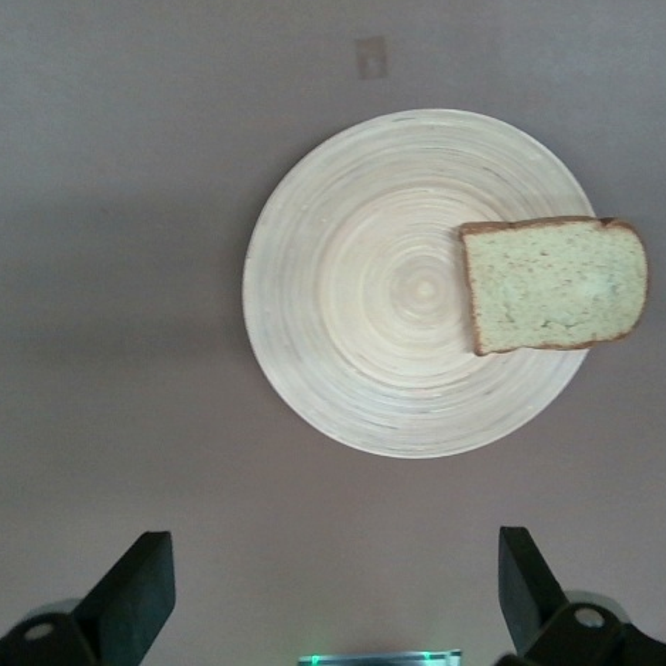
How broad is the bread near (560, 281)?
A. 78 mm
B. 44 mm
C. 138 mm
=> C
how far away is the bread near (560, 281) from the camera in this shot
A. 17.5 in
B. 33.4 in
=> A
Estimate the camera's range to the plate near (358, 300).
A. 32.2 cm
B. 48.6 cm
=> B
